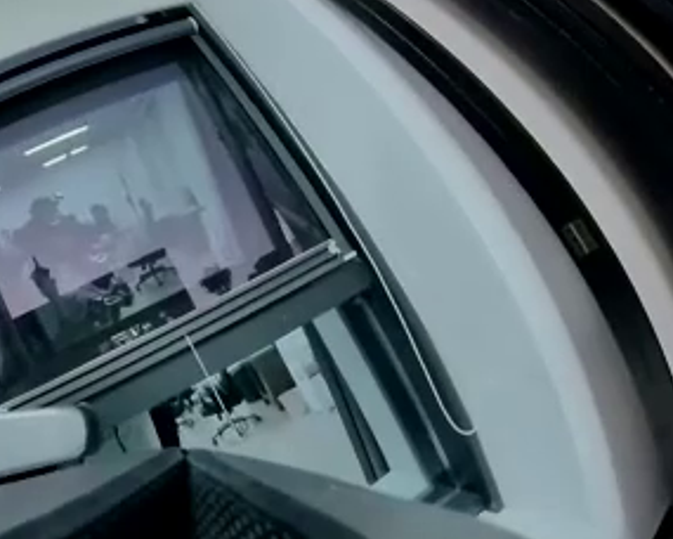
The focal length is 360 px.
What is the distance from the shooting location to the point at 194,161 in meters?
0.777

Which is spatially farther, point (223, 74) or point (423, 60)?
point (223, 74)

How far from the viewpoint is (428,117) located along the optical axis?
63.2 cm

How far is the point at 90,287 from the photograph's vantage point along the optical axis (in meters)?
0.591

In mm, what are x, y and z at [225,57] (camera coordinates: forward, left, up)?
(843, 254, 569)

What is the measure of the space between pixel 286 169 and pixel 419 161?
0.318 m

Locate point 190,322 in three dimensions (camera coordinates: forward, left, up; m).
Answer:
(0.628, 0.270, -0.103)

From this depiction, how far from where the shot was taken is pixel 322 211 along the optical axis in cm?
81.7

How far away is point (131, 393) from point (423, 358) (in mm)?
621

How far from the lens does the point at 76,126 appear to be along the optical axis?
2.180ft

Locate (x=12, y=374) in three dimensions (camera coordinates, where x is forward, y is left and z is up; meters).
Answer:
(0.454, 0.580, -0.207)

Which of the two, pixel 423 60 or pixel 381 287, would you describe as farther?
pixel 381 287

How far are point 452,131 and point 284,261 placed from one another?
1.349 feet

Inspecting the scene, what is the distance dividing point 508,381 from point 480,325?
0.116m

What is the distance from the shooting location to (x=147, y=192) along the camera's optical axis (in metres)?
0.707

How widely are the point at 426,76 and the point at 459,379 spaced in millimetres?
577

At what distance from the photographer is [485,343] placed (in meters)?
0.683

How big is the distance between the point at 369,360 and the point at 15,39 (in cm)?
128.5

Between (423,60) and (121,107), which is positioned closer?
(423,60)

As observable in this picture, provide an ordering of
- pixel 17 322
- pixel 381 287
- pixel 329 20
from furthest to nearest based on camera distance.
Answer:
1. pixel 381 287
2. pixel 329 20
3. pixel 17 322

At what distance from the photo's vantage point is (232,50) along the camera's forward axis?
835mm

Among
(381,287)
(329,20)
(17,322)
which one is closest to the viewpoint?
(17,322)

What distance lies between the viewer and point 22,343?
1.601ft
